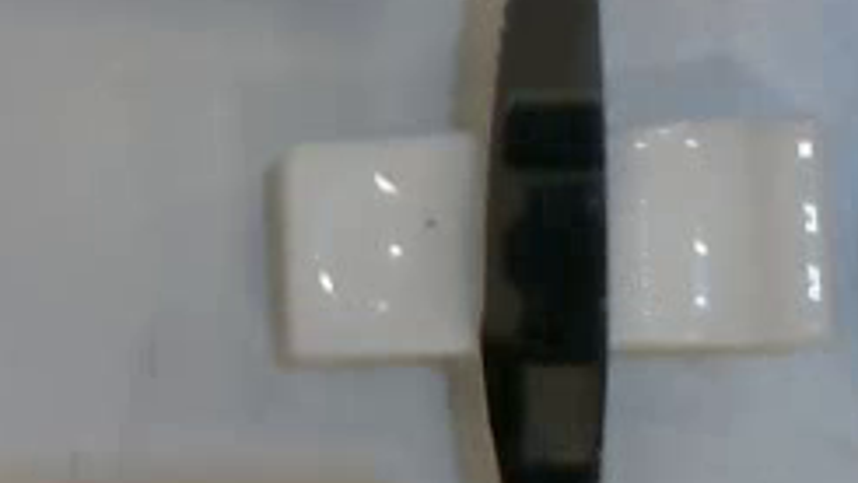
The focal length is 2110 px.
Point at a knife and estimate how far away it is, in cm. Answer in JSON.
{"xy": [544, 330], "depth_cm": 28.7}
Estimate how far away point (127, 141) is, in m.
0.319
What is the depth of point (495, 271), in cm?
28.9
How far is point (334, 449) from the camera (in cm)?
31.0
